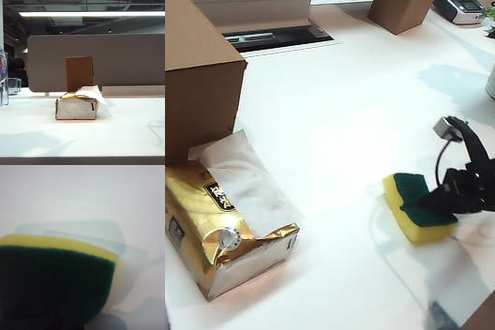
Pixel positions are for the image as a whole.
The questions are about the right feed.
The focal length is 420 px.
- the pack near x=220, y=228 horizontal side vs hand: left
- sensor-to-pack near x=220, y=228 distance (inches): 16.0
